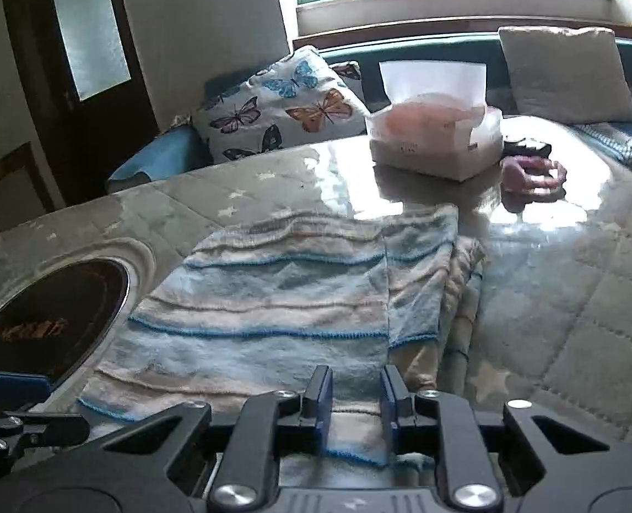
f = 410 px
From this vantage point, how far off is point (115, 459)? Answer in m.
0.062 meters

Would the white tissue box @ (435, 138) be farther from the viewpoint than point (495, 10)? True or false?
false

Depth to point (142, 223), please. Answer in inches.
18.4 inches

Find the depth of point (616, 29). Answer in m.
1.626 meters

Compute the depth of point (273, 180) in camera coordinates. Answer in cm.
47.4 centimeters

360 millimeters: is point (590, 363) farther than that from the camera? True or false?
false

